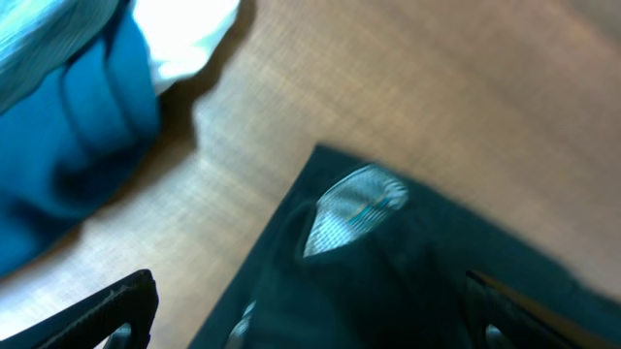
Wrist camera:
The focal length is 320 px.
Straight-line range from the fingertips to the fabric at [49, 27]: 15.3cm.
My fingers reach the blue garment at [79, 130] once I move 9.5cm left, 3.2cm up and 5.3cm forward.
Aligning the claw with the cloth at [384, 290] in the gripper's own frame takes 4.3cm right and 6.6cm down.
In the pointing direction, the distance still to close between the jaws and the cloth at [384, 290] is 6.2cm.
